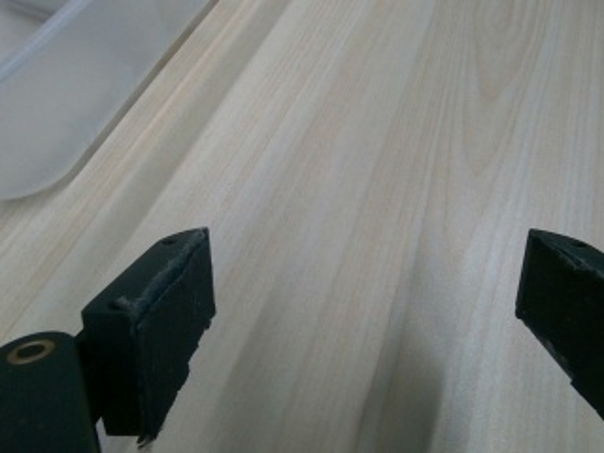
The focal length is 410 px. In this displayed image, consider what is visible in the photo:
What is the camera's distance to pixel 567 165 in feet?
0.536

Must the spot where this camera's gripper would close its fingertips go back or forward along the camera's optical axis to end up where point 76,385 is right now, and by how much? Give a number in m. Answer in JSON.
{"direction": "back", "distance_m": 0.057}

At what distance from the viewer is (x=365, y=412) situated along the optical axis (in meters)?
0.119

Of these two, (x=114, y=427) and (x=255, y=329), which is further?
(x=255, y=329)

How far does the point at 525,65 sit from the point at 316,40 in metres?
0.102

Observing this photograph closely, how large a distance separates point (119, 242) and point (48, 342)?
8.0cm

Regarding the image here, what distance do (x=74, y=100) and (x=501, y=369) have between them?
0.158m

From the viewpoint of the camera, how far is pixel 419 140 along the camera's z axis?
16.6 centimetres

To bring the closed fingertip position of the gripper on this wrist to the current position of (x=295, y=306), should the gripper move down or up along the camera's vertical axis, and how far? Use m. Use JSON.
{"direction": "down", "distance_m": 0.018}

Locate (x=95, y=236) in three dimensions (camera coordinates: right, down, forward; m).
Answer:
(-0.069, 0.003, 0.141)

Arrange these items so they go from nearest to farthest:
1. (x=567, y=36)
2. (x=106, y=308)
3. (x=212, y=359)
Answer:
(x=106, y=308) → (x=212, y=359) → (x=567, y=36)

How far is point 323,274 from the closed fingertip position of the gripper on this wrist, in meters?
0.029

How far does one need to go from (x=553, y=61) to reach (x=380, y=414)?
0.186m

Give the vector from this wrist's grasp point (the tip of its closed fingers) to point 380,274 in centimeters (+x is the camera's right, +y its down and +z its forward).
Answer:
(0.9, 0.9, 2.6)

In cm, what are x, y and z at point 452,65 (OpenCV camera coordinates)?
(7.1, -7.6, 18.8)

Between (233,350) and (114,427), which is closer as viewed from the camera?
(114,427)

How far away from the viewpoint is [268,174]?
0.509ft

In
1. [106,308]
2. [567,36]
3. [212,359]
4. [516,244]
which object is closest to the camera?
[106,308]

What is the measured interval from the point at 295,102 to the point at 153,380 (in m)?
0.131

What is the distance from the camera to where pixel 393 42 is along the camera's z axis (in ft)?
0.632

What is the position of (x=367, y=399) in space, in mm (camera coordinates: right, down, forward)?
(19, 51, 120)

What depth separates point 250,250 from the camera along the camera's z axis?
0.141 meters

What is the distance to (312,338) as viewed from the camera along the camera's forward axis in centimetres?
12.8

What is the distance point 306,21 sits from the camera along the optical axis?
19.6 centimetres

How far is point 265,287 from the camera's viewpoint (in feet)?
0.443

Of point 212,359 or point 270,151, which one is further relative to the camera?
point 270,151

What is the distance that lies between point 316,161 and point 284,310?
0.060 m
